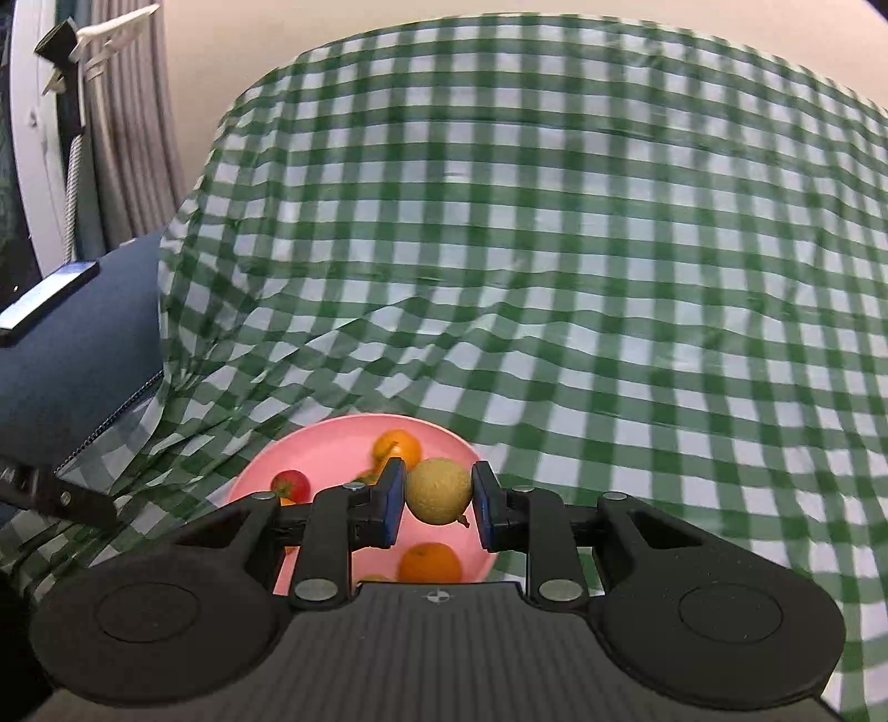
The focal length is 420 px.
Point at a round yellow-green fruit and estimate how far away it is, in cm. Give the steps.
Pixel: (439, 485)
Opposite edges: (437, 525), (439, 457)
Span in pixels = √((439 − 437)² + (525 − 457)²) = 68 px
True span ≈ 2.2 cm
Distance from the camera = focal length × true span / span in pixels = 420 × 2.2 / 68 = 13.6 cm
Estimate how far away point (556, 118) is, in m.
0.465
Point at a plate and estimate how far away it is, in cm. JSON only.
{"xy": [331, 452], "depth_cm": 32.8}
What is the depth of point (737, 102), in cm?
38.1
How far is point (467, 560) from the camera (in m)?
0.240
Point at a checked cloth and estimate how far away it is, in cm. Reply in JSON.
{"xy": [603, 249], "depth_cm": 47.9}
